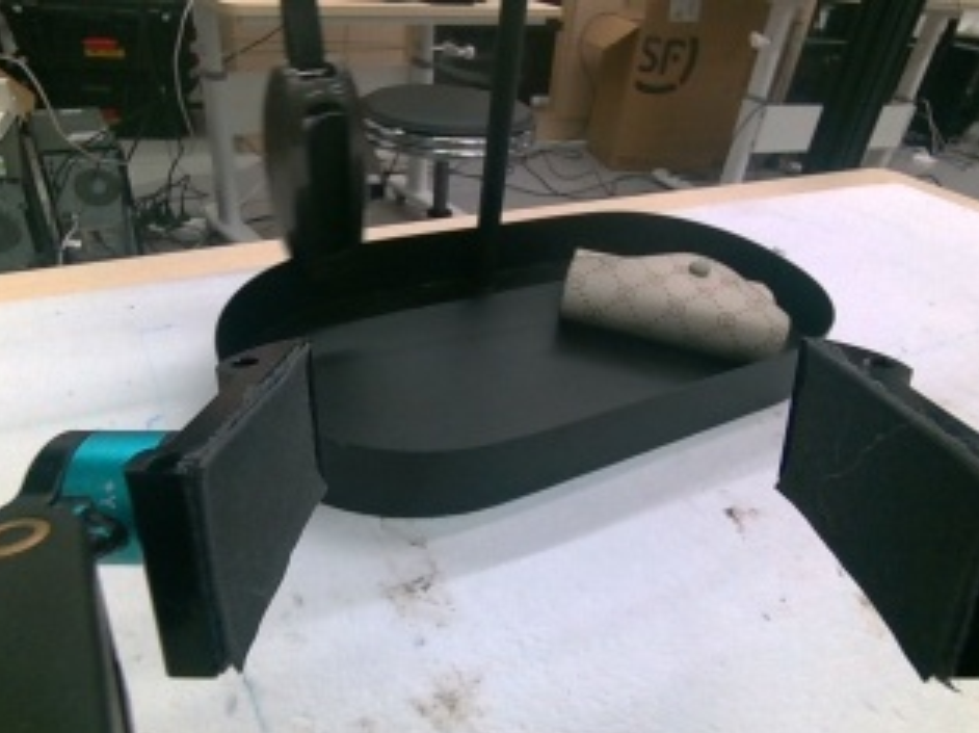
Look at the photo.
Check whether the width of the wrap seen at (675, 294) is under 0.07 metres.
Yep.
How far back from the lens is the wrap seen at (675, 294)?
0.320 metres.
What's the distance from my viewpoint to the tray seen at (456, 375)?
0.302 metres.
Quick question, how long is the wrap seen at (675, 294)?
0.107 metres.
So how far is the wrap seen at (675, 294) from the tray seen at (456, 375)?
0.111 metres.
